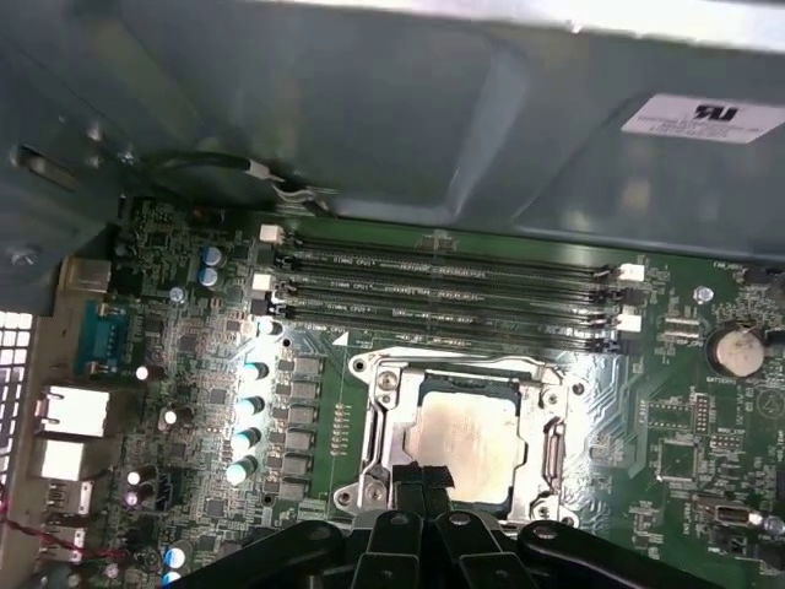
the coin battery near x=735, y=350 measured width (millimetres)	24
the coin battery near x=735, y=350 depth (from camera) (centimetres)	20.6
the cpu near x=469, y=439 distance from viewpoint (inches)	7.9
